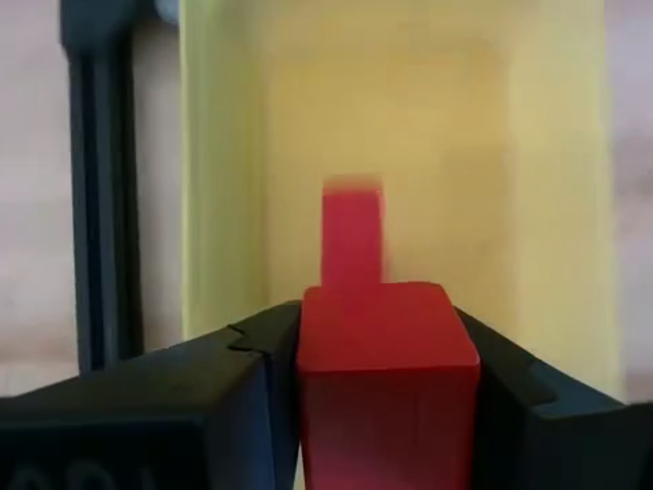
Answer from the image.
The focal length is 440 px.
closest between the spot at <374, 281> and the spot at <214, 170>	the spot at <374, 281>
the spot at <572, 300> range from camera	186 millimetres
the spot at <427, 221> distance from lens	194 millimetres
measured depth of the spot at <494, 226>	190 millimetres
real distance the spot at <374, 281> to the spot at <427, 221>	103 millimetres
